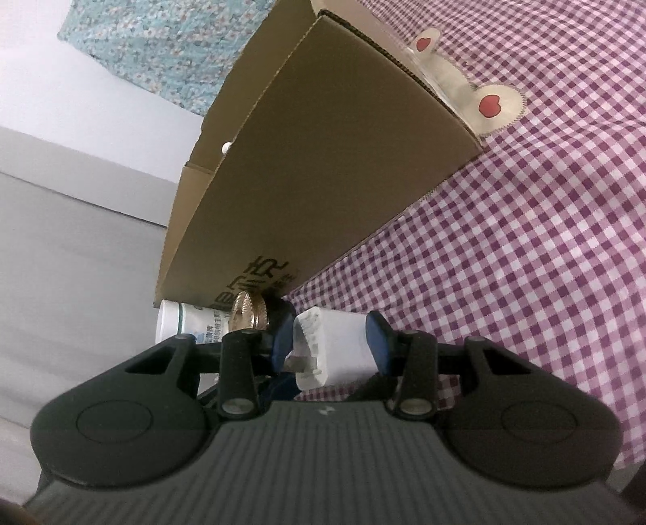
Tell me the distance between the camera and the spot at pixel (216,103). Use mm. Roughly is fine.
339

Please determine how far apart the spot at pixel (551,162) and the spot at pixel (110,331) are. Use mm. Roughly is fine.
1401

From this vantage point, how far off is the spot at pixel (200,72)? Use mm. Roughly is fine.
1231

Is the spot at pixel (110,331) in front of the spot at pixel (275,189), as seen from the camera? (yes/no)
no

